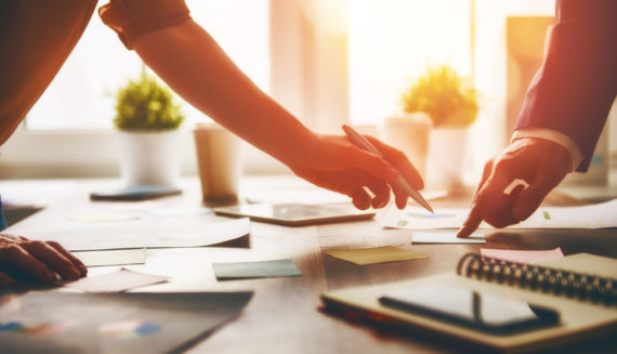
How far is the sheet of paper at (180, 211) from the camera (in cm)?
128.4
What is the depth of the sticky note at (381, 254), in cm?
79.7
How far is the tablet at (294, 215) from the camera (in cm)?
119.0
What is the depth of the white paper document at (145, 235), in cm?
99.6
